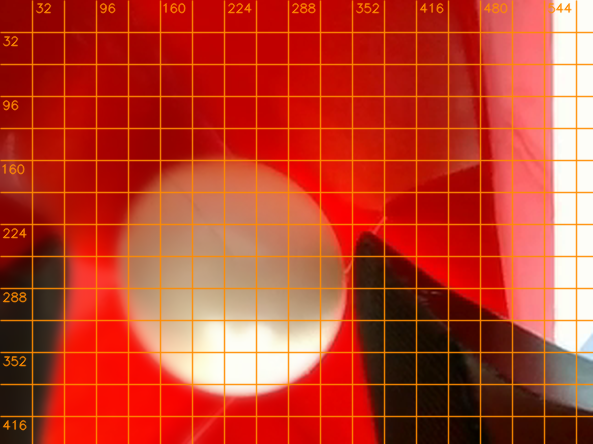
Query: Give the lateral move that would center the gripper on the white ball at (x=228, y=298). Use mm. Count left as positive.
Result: -4
